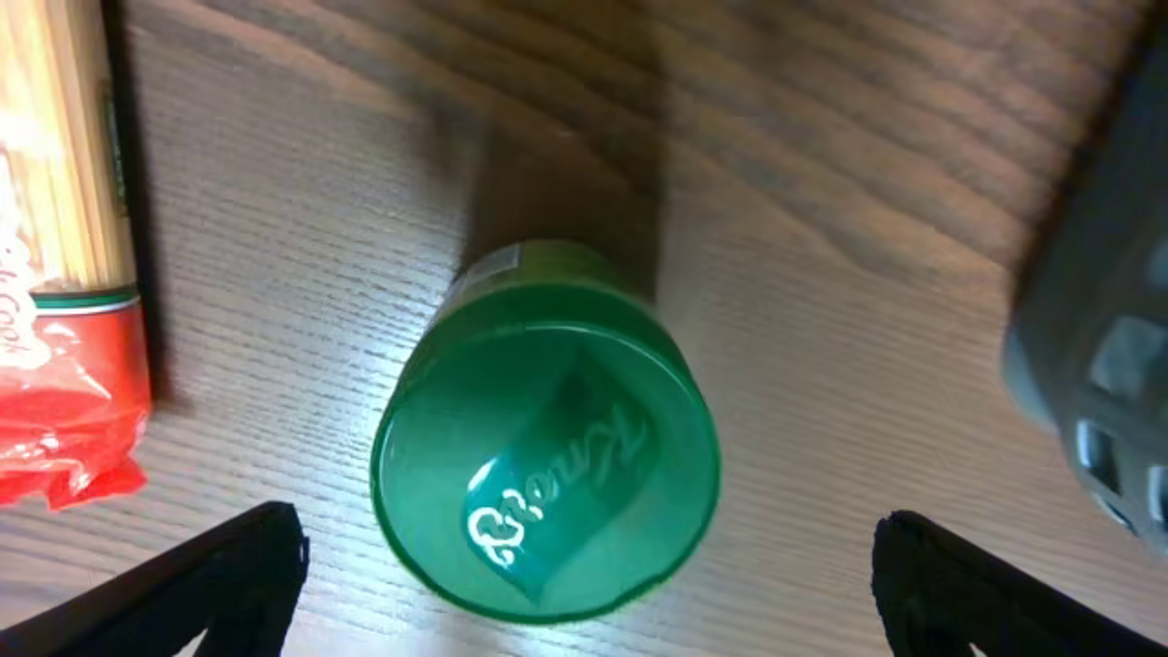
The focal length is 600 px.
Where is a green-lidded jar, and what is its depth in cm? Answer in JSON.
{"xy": [544, 473], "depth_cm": 11.0}
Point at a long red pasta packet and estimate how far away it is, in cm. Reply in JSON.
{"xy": [75, 376], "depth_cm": 15.6}
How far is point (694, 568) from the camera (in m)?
0.223
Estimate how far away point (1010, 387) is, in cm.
21.0
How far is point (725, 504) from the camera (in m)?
0.216
